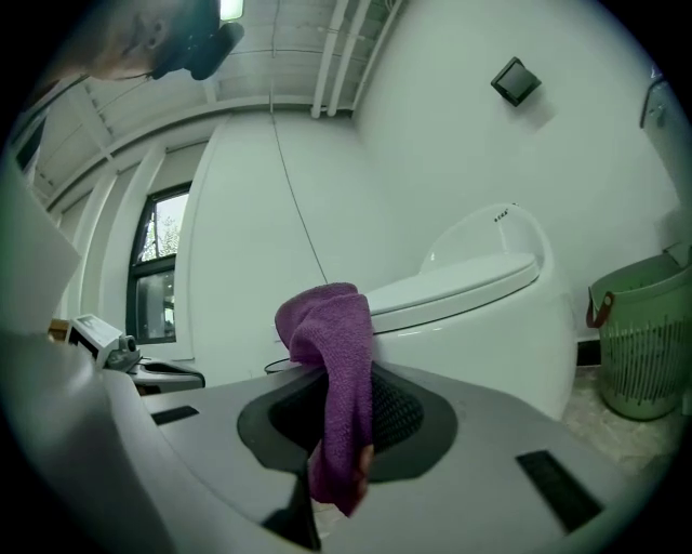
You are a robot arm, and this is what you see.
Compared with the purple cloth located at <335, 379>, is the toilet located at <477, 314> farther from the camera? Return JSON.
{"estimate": true}
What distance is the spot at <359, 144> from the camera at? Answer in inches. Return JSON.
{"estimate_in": 57.6}
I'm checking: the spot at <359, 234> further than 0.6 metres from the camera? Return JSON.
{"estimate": true}
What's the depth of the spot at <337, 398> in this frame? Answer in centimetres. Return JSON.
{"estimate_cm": 7.8}
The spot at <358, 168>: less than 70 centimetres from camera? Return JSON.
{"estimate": false}
